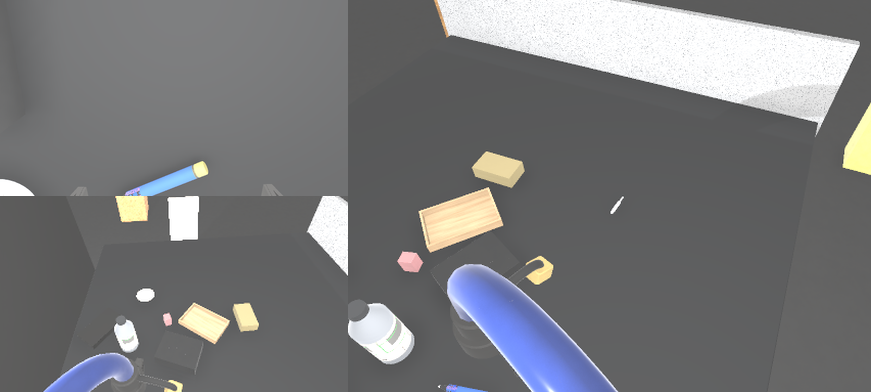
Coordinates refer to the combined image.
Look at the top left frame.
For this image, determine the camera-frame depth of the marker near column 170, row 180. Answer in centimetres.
Estimated at 21 cm.
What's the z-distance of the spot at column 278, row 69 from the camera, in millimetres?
It's 174 mm away.
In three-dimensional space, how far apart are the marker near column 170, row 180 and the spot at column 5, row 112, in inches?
6 in or so.
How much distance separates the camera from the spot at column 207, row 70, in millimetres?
177 mm.
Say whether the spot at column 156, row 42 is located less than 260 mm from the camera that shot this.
Yes.
